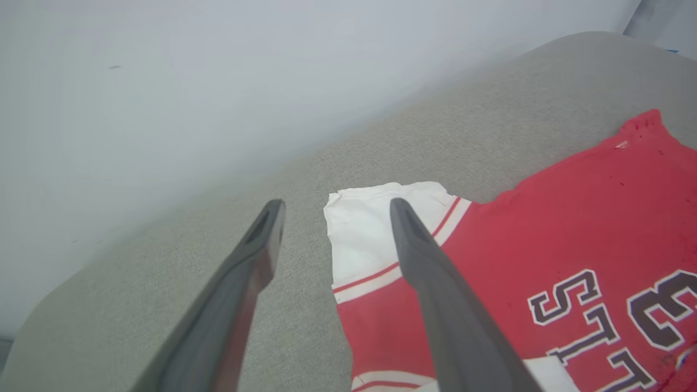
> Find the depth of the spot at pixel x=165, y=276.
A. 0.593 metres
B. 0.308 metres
B.
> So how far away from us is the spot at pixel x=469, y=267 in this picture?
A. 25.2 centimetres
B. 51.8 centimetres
A.
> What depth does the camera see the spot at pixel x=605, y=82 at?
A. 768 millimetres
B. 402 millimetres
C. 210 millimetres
B.
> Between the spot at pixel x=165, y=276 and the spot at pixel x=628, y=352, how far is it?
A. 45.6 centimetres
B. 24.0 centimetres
A.
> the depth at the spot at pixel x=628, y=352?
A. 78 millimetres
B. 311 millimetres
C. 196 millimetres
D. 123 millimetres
C.
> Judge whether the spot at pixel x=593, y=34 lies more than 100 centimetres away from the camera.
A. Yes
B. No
B.
